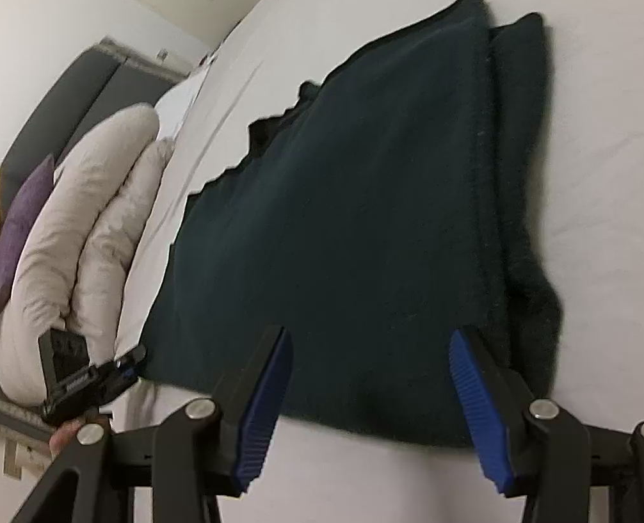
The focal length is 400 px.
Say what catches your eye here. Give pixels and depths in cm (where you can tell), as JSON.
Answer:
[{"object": "grey headboard", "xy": [46, 122], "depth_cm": 149.8}, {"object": "purple cushion", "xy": [22, 225]}]

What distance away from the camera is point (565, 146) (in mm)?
131

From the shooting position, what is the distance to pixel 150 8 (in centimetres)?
215.1

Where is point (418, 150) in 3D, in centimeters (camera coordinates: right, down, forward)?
(4.4, -5.1, 17.5)

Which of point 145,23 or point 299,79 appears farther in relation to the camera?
point 145,23

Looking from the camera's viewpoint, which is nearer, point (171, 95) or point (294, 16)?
point (294, 16)

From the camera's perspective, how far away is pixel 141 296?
0.674 meters

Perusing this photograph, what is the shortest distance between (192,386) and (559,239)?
28.0cm

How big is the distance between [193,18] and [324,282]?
9.082ft

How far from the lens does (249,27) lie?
1.059 meters

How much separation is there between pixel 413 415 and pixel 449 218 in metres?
0.078

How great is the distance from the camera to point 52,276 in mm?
751

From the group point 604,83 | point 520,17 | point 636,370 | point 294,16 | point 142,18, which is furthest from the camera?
point 142,18

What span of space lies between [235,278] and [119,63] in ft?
7.098

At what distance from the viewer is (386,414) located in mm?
151

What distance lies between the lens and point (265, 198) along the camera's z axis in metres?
0.285

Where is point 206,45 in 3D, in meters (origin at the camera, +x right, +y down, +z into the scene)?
(-0.867, -1.506, 2.429)

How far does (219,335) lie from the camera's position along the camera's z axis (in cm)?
27.8
